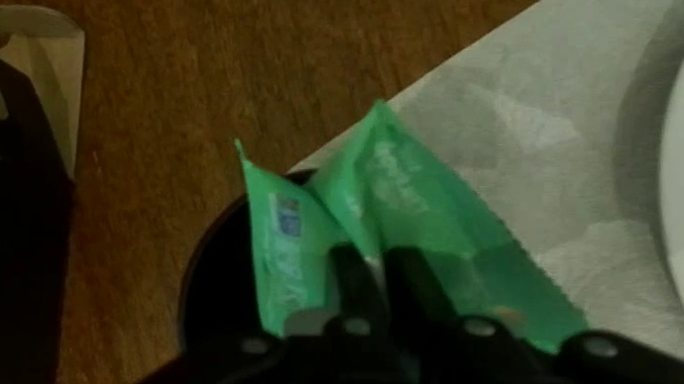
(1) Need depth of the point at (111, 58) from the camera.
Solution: Looks like 30.4 centimeters.
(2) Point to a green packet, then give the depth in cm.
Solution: (443, 203), 17.3 centimeters
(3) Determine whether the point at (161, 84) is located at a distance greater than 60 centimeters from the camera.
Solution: No
